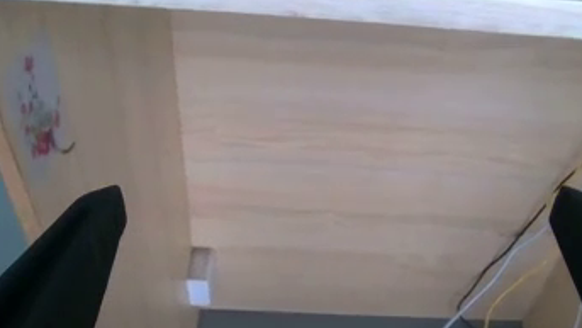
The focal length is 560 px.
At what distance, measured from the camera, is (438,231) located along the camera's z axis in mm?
1063

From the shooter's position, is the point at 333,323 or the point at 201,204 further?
the point at 333,323

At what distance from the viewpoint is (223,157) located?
0.951 meters

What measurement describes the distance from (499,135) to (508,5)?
721mm

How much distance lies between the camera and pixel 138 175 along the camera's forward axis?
63.9cm

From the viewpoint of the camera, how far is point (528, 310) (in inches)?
47.41

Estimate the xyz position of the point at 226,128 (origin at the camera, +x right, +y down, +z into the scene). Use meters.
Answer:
(-0.098, -0.052, 0.911)

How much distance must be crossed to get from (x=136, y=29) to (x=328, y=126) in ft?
1.226

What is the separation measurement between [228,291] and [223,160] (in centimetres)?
35.4

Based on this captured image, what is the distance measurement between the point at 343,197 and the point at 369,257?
0.170 meters

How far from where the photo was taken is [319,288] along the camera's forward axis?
3.850 feet

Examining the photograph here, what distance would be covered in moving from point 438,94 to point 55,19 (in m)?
0.612

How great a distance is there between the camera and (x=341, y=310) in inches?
48.15

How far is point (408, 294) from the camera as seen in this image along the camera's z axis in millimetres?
1186

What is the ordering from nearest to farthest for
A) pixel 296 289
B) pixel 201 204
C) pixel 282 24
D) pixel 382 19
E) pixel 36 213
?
pixel 382 19
pixel 36 213
pixel 282 24
pixel 201 204
pixel 296 289

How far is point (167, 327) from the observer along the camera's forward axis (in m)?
0.856

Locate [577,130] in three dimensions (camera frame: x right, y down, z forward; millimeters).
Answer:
(454, -52, 910)

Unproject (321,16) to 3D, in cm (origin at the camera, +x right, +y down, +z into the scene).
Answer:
(1.3, -6.1, 24.9)

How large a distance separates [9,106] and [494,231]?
0.921 metres

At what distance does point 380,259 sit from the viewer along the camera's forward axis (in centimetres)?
111.6

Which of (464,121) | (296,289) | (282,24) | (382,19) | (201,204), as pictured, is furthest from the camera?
(296,289)

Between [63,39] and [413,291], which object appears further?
[413,291]

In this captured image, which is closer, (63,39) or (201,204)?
(63,39)
